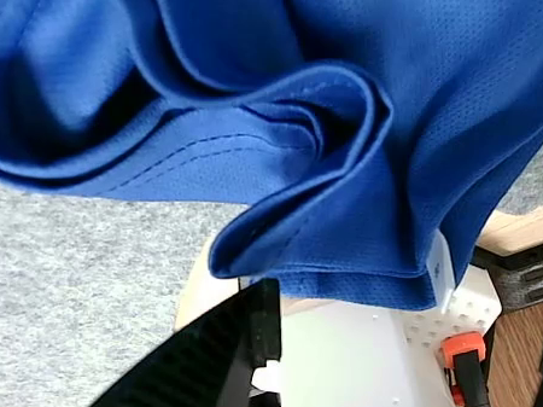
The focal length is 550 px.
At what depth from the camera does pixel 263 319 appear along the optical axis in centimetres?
12.2

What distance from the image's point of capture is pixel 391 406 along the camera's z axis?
0.494 ft

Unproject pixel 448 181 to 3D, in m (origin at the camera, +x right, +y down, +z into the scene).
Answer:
(0.051, -0.006, 0.155)

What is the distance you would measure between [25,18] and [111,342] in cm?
15.0

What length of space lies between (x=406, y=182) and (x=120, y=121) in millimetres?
82

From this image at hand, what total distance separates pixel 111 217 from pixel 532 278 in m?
0.17

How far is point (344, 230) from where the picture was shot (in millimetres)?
144

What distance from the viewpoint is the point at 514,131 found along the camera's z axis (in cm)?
15.4

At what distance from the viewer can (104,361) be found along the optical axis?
9.80 inches

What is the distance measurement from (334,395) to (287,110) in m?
0.08

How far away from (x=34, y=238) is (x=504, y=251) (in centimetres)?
17.8

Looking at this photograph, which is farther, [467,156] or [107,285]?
[107,285]

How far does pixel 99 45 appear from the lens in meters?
0.13

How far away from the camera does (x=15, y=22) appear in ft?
0.41

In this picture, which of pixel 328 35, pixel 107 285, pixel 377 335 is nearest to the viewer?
pixel 328 35

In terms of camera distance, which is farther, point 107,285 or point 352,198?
point 107,285

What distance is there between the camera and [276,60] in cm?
13.5

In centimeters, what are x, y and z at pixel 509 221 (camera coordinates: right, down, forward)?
(9.2, 0.7, 20.7)

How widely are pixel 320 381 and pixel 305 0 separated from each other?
10.7cm

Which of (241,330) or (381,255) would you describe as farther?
(381,255)

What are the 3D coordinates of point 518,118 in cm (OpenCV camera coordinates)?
(7.0, -2.4, 15.4)

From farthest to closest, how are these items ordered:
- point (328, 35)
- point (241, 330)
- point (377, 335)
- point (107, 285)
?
point (107, 285)
point (377, 335)
point (328, 35)
point (241, 330)

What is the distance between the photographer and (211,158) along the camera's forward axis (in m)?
0.16
